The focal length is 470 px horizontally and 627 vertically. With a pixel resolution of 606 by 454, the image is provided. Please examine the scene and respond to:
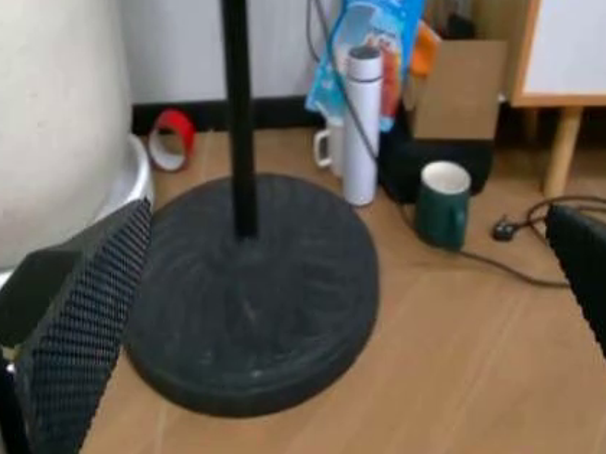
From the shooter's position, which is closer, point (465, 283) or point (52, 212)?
point (52, 212)

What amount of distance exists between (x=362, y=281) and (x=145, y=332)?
1.018ft

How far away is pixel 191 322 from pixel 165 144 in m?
0.483

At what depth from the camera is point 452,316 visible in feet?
2.323

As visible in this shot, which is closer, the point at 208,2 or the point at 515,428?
the point at 515,428

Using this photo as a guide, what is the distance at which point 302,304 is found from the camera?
650 mm

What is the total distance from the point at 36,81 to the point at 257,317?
1.138 ft

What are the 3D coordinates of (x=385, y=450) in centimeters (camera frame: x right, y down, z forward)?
(10.0, 20.2, 57.0)

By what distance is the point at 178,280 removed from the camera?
67.8 cm

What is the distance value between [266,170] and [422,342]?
44.8 centimetres

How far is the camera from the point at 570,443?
57.6cm

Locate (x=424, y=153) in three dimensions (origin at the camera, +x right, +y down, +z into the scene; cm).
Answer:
(21.8, -9.9, 83.9)

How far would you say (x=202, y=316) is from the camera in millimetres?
636

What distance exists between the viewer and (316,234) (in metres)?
0.751

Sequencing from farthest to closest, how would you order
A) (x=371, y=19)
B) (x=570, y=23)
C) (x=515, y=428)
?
(x=371, y=19), (x=570, y=23), (x=515, y=428)

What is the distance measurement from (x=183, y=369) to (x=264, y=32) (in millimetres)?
628

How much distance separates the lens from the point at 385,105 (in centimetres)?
84.9

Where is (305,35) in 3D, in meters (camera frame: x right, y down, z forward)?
(0.005, -0.318, 1.027)

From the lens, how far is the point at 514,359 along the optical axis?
65.7 centimetres

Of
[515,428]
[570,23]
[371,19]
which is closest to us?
[515,428]

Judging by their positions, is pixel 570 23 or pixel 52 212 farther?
pixel 570 23

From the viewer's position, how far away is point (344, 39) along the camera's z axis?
0.930m

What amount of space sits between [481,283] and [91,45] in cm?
62.9
